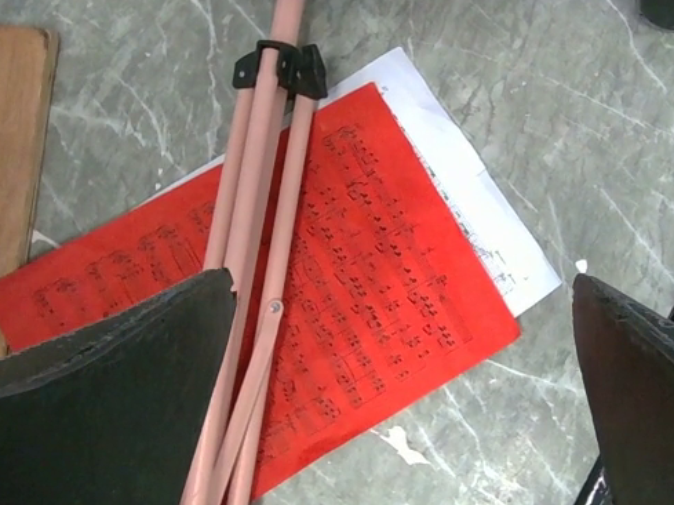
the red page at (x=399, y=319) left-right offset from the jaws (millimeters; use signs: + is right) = -13
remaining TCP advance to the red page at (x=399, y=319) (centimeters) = 12
